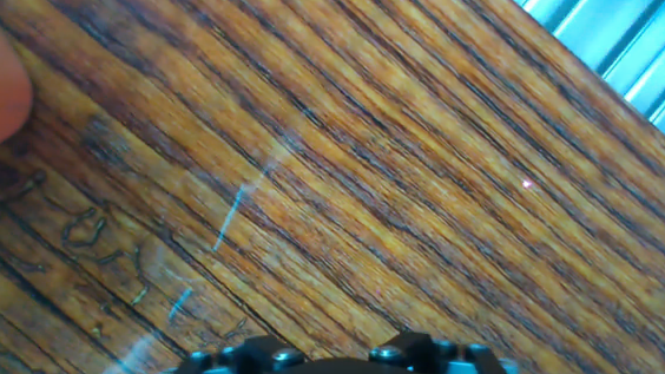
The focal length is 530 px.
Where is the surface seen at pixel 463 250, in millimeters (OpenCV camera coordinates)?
(77, 37, 309)

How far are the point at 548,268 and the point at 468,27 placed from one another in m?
0.147

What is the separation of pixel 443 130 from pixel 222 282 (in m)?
0.153

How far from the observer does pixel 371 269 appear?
30.9cm

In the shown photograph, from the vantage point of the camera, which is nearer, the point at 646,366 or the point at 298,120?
the point at 298,120

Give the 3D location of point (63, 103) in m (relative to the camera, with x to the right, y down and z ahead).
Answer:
(-0.144, -0.045, 0.292)

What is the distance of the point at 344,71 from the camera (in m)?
0.294

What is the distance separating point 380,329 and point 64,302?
0.180m

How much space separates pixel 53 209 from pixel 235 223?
99mm

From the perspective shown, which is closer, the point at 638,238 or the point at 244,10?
the point at 244,10

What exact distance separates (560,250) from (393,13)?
168 millimetres

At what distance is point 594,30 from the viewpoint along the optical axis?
29.7 cm

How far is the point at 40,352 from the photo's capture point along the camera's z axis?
0.308 metres

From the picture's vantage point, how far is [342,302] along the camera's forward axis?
1.019 ft

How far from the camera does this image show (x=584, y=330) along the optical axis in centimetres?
31.8

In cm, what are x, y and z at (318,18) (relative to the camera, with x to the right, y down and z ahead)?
(-0.7, -9.1, 29.1)

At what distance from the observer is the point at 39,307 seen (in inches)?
12.00

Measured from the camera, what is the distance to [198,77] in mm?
292

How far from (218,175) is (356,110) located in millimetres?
85

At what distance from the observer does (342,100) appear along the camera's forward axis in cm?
29.6

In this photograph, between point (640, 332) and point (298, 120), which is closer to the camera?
point (298, 120)
